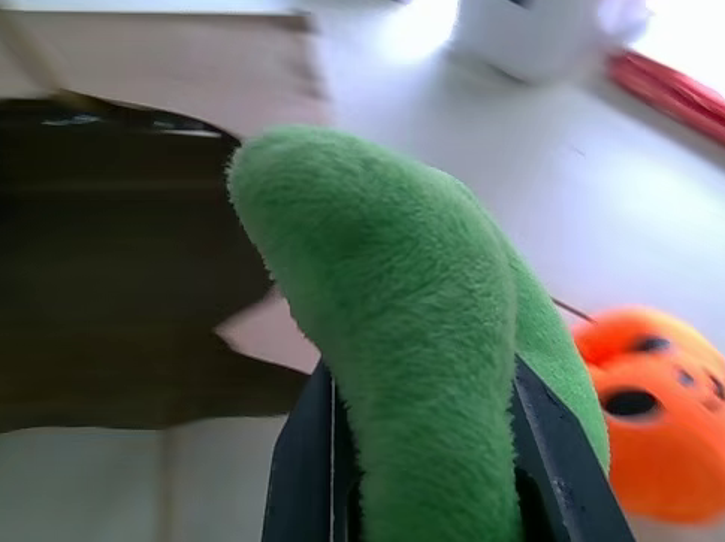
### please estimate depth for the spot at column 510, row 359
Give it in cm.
7.0 centimetres

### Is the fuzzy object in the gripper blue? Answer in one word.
No

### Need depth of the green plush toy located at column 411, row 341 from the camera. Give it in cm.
6.5 centimetres

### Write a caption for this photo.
A gripper holds a fuzzy green item above a light surface.

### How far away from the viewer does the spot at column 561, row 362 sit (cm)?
10.9 centimetres

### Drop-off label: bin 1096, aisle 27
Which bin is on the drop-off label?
The label says bin 1096.

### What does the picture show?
A fuzzy green object is held between dark gripper fingers, with a bright orange object with dark spots to the right, a red item at the upper right, and a large dark opening on the left.

